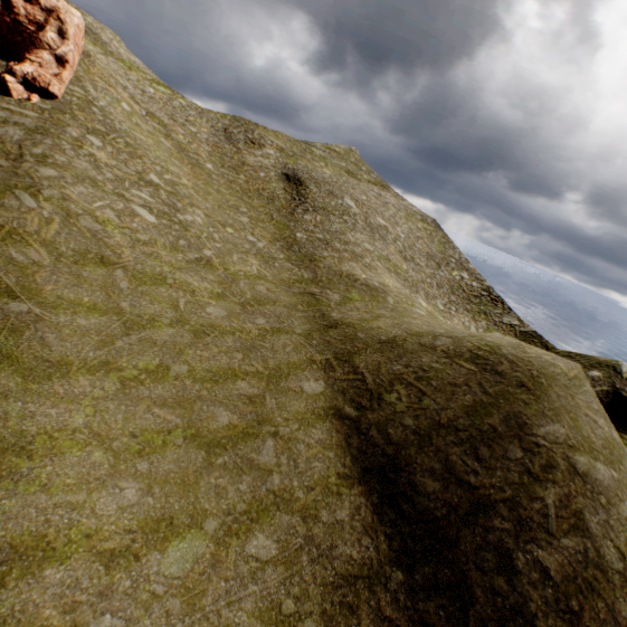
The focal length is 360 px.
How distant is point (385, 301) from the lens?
85.5 feet

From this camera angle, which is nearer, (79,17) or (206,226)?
(206,226)

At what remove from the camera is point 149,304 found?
17.9m

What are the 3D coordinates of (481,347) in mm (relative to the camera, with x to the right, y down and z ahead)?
(8813, 1729, 18515)

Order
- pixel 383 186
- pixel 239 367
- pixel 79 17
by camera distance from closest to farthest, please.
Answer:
1. pixel 239 367
2. pixel 79 17
3. pixel 383 186

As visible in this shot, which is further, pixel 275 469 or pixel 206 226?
pixel 206 226

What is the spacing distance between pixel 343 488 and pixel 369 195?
40162mm

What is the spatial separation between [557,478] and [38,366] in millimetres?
19667

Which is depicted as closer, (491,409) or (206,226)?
(491,409)

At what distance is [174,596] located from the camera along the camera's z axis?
10492 millimetres

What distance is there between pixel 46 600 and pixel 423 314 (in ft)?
79.3

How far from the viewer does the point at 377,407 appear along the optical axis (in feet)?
53.3

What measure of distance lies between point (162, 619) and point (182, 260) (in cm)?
1685

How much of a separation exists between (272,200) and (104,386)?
86.3ft

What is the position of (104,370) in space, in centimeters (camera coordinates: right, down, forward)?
(-817, 221, 1431)

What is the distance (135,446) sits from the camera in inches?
503

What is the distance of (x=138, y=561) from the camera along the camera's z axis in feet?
34.8

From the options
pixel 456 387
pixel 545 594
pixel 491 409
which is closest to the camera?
pixel 545 594

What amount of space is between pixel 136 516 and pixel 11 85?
1040 inches

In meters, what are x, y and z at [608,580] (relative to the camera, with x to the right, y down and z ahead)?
(9.97, 8.99, 11.90)

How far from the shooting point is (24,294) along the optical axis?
14678 millimetres

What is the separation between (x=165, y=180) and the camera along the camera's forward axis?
1037 inches

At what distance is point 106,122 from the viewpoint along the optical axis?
1024 inches
